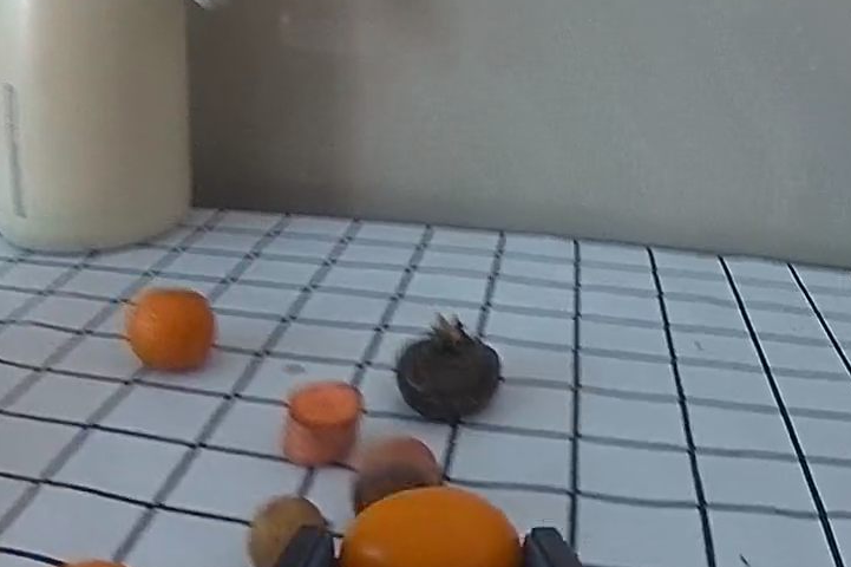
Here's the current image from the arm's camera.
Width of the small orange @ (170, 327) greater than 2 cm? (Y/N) Y
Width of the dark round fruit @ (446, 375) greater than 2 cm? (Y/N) Y
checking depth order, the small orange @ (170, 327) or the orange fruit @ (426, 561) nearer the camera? The orange fruit, by the look of it.
